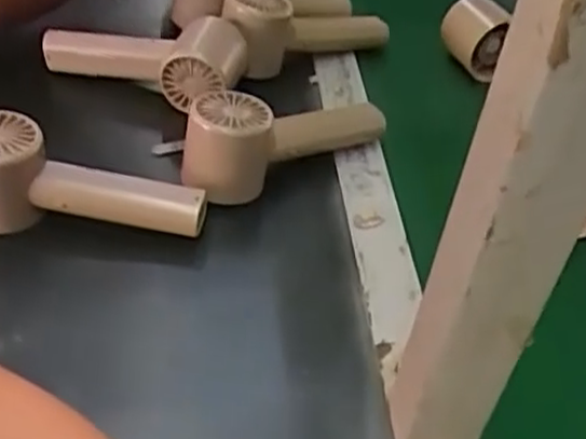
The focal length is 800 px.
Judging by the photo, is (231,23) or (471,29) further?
(471,29)

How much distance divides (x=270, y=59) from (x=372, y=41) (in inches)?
4.63

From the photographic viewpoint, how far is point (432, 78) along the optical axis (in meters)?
0.806

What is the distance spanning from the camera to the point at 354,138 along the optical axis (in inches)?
23.69

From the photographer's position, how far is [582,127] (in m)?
0.265

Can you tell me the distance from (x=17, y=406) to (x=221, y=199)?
0.247 m

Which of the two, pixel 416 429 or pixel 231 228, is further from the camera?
pixel 231 228

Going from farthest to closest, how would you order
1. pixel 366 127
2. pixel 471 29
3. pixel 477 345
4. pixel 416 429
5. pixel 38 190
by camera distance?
1. pixel 471 29
2. pixel 366 127
3. pixel 38 190
4. pixel 416 429
5. pixel 477 345

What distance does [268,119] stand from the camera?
0.538 metres

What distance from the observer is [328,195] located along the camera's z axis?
0.554 metres

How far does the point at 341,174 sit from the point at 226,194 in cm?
9.0

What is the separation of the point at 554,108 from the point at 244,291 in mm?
278

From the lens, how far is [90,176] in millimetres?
516

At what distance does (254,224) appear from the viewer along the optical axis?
0.533m

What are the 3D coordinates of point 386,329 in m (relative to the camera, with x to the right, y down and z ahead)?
(0.057, 0.067, 0.486)

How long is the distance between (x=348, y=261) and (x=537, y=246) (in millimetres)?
231

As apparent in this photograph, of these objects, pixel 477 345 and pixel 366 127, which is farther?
pixel 366 127

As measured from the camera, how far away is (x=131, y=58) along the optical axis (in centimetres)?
63.2

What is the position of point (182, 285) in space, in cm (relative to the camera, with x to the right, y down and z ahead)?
(-6.9, 4.1, 50.3)

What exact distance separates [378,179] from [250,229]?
113 mm

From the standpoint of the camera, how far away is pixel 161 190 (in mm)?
522

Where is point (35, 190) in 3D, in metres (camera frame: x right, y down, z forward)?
(-0.165, -0.019, 0.513)

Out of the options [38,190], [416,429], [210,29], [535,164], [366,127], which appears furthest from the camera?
[210,29]
